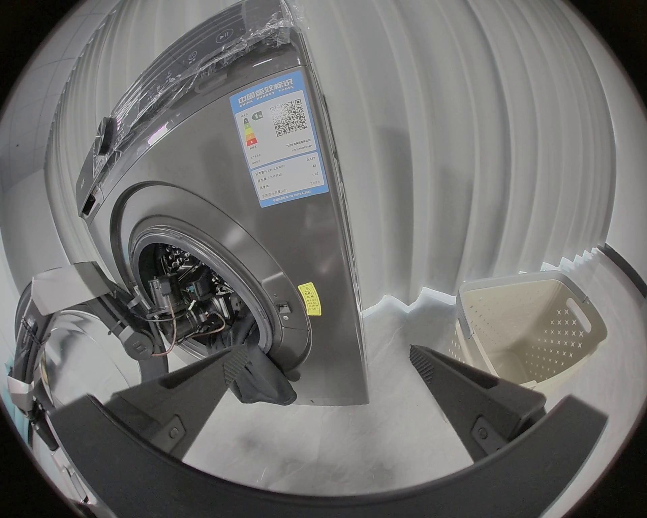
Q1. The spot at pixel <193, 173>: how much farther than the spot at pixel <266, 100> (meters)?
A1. 0.034 m

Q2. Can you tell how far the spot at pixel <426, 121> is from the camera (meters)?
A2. 0.415 m

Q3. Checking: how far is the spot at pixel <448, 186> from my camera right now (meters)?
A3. 0.498 m

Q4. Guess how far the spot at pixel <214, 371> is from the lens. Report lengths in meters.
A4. 0.065 m

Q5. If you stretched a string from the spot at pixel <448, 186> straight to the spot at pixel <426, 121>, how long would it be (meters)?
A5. 0.230 m

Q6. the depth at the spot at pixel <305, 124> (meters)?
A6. 0.121 m

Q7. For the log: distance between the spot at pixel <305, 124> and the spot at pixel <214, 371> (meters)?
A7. 0.176 m

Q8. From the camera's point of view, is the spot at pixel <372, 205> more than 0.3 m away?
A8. yes

